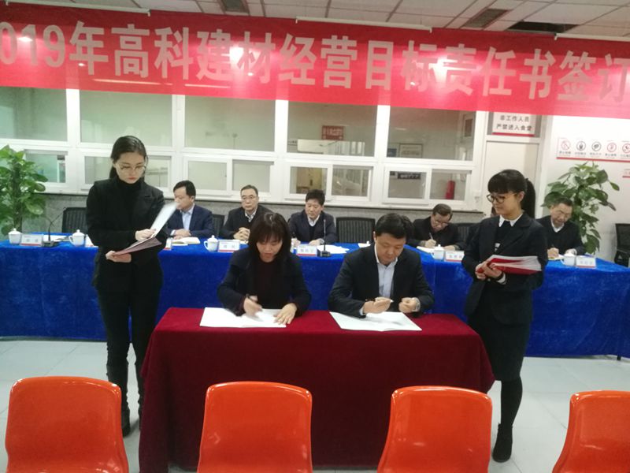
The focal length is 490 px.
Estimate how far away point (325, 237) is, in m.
4.107
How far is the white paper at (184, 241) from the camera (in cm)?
451.7
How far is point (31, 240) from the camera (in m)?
4.190
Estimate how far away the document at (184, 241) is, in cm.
451.7
